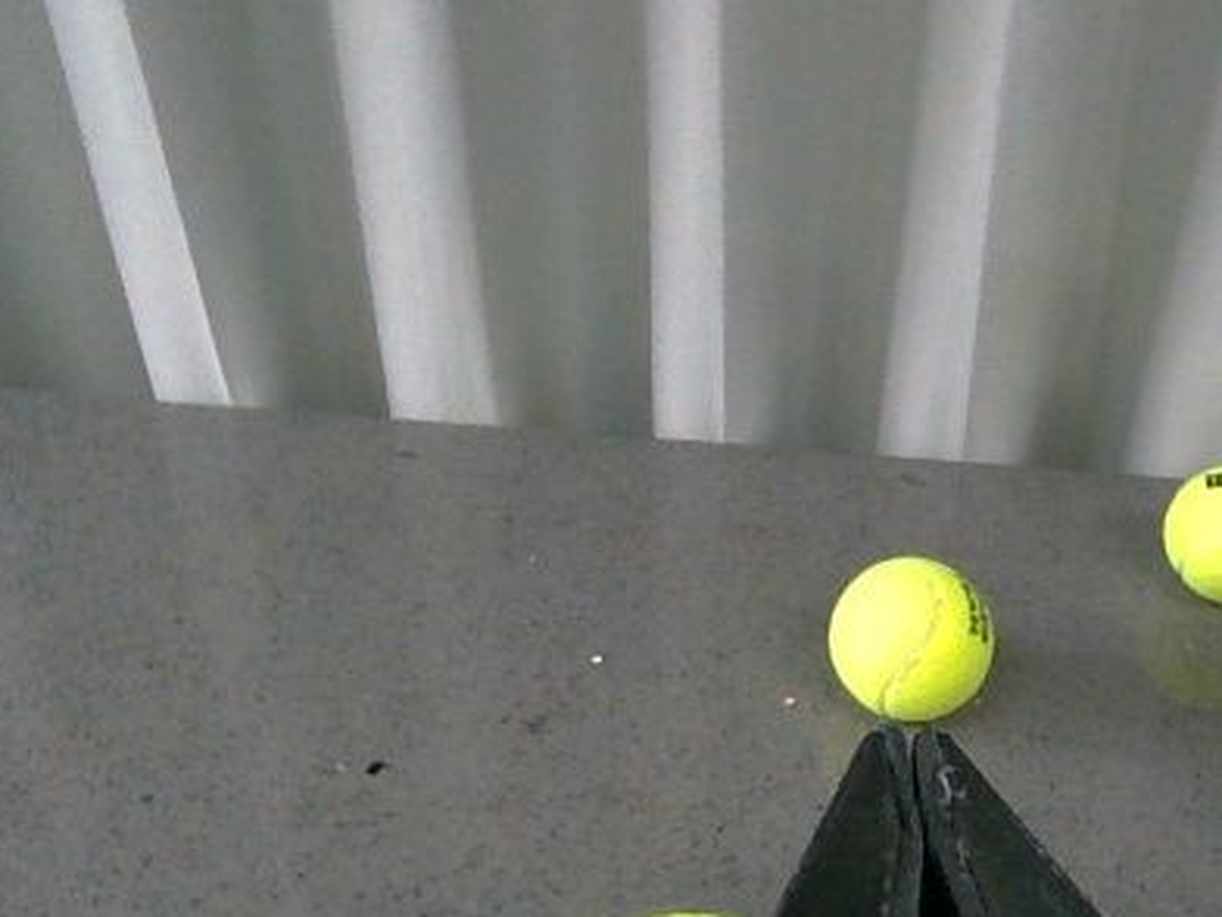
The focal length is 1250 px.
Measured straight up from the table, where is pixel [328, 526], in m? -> About 0.000 m.
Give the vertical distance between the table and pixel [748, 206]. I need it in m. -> About 0.143 m.
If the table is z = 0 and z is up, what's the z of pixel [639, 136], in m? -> About 0.171 m.
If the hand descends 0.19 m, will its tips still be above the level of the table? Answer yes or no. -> Yes.
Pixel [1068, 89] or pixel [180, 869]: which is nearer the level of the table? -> Pixel [180, 869].
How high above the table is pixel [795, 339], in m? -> About 0.064 m.
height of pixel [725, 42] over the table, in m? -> About 0.224 m.
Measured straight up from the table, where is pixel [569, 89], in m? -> About 0.189 m.
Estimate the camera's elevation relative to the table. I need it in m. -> About 0.339 m.
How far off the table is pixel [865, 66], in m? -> About 0.213 m.
